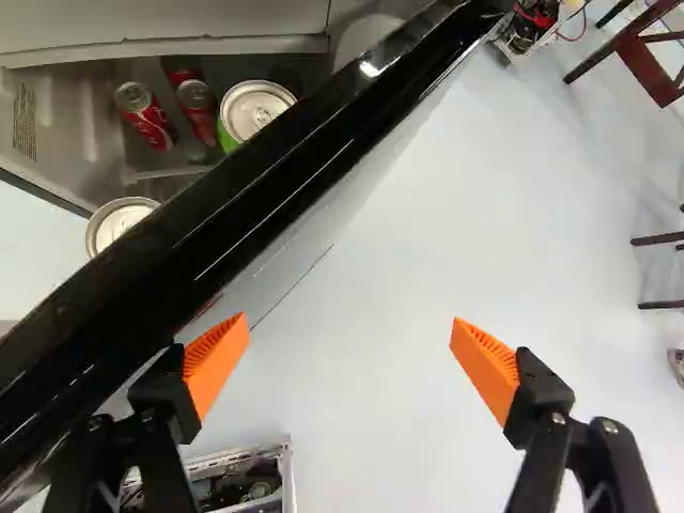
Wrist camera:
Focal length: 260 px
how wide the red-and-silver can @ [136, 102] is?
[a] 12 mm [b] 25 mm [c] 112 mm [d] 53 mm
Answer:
d
